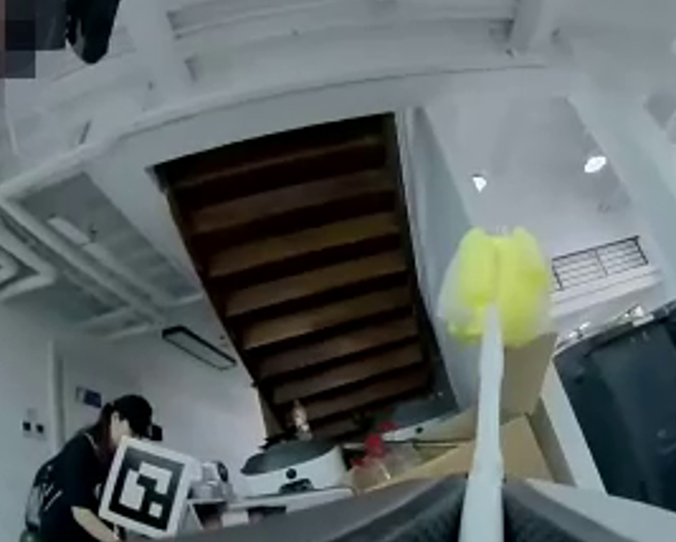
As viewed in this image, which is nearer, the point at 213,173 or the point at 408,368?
the point at 213,173

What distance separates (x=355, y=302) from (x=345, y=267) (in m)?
0.277

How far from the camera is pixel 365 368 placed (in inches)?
110.68

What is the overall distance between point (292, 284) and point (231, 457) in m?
2.018

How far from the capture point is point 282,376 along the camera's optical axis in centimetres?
278.2

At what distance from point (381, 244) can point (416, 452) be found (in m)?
1.343

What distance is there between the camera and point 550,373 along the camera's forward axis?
1.149m

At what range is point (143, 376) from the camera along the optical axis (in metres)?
3.463

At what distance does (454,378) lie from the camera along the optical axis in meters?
2.805

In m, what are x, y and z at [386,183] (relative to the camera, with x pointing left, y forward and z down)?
(-0.253, 2.134, -0.490)

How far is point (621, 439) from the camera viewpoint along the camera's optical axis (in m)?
1.038

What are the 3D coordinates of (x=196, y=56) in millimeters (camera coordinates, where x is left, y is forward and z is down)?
(671, 1656, -918)

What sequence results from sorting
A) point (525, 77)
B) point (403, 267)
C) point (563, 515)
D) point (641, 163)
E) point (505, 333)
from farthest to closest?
1. point (403, 267)
2. point (525, 77)
3. point (641, 163)
4. point (505, 333)
5. point (563, 515)

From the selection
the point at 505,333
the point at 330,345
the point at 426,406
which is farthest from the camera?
the point at 330,345

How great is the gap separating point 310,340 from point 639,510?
2701 millimetres

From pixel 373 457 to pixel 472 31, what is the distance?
197.6 cm

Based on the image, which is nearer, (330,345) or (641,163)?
(641,163)

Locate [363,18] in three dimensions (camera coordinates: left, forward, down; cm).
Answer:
(-4.4, 160.1, -112.9)

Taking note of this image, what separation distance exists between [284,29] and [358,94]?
43.5cm

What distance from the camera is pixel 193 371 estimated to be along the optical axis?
376.3 cm

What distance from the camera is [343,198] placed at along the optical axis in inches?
84.79

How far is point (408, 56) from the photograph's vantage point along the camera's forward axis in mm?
1604
